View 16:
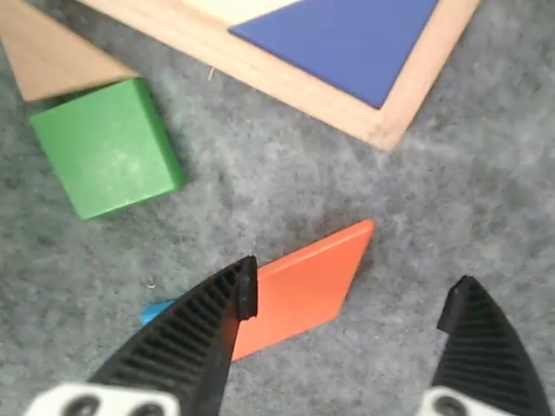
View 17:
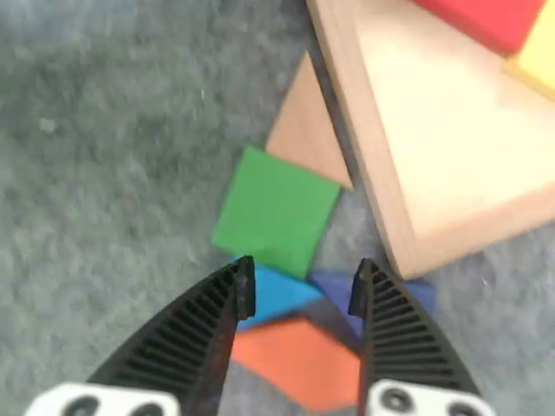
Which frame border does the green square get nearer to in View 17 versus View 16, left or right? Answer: right
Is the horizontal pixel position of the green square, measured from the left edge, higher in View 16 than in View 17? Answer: no
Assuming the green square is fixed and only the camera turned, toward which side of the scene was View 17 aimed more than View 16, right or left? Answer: left
